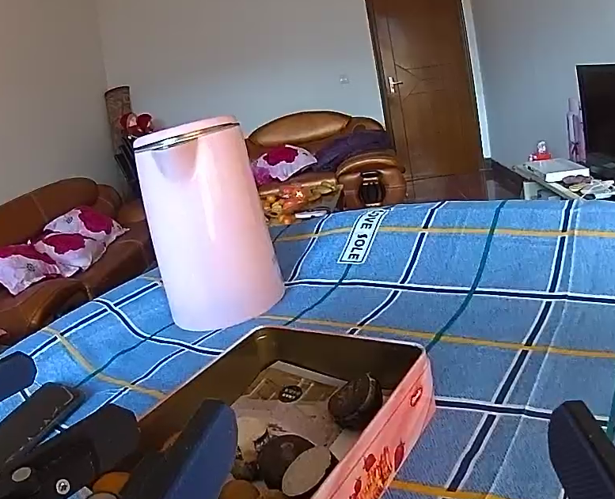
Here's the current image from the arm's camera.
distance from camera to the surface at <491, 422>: 0.28 m.
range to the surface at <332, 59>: 4.19 m.
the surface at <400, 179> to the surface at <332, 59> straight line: 1.50 m.
